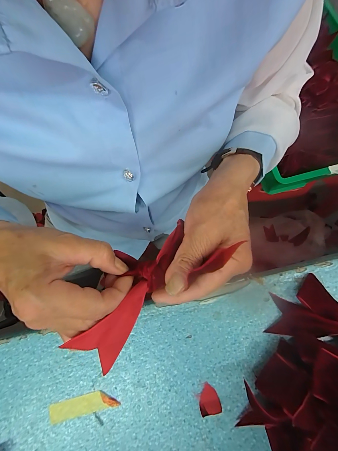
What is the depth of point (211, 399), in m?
0.214
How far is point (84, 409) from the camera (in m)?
0.215
